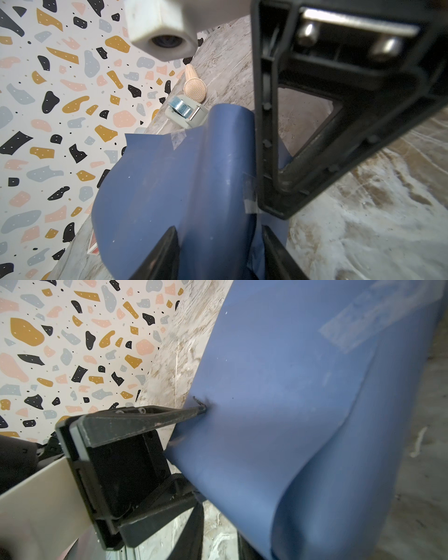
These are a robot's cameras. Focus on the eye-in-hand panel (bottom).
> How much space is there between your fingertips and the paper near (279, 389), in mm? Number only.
72
